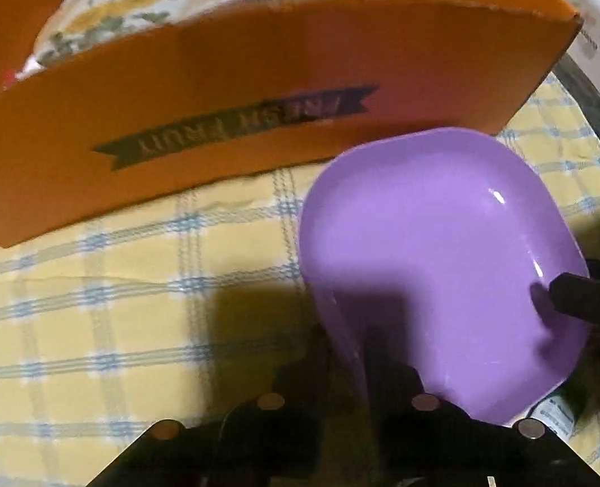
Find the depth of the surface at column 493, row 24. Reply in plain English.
I'd estimate 8.7 centimeters.

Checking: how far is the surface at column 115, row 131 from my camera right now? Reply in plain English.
Estimated at 9.7 centimeters.

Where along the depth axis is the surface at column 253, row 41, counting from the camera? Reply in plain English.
About 8.1 centimeters from the camera.

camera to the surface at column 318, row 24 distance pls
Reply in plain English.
The camera is 8.0 centimeters from the surface at column 318, row 24.

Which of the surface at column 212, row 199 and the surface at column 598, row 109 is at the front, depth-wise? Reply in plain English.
The surface at column 212, row 199, I think.

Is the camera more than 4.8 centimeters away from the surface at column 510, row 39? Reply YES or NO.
YES

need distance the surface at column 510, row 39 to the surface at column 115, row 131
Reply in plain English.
14.3 centimeters

